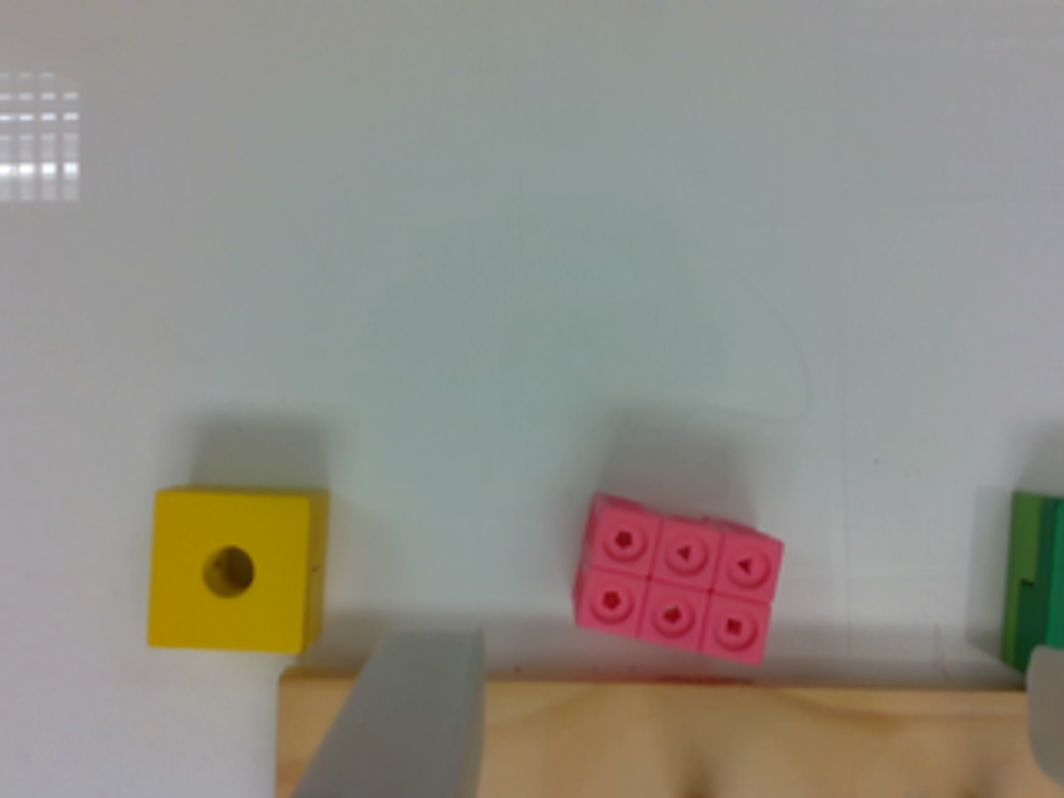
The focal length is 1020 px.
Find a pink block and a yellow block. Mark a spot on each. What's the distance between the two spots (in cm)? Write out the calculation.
Pink block: pixel (736, 623), depth ≈ 32.5 cm
Yellow block: pixel (237, 560), depth ≈ 34.9 cm
Gap across the image ≈ 16.6 cm
Depth gap = 34.9 - 32.5 = 2.4 cm
Total distance = sqrt(gap across the image^2 + depth gap^2) = sqrt(16.6^2 + 2.4^2) = 16.8 cm
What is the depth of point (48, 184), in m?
0.36
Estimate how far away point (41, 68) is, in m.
0.36
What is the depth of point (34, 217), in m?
0.36
